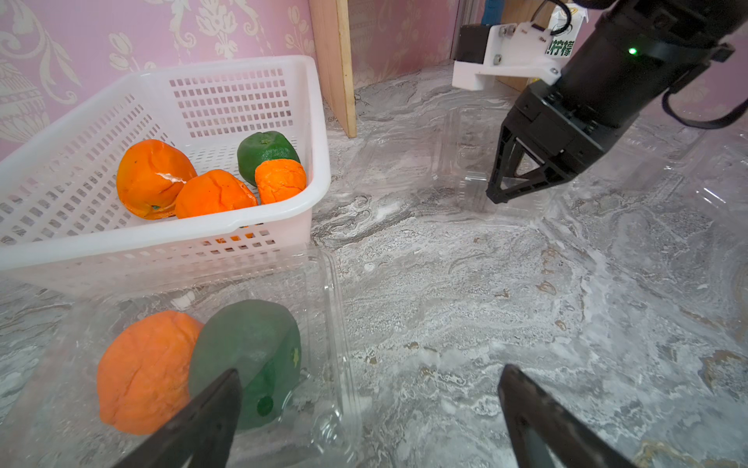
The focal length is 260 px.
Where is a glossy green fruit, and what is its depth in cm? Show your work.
Pixel: (250, 338)
Edges: (200, 333), (294, 386)
Span in pixels = √((294 − 200)² + (386 − 333)²) = 108 px
True span ≈ 6.6 cm
Depth = focal length × true span / span in pixels = 260 × 6.6 / 108 = 15.9 cm
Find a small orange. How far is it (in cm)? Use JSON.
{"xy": [154, 172], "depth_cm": 27.3}
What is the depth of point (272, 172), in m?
0.266
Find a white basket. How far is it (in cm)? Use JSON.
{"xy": [201, 106], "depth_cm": 40.7}
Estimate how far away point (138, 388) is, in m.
0.148
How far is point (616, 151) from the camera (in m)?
0.389
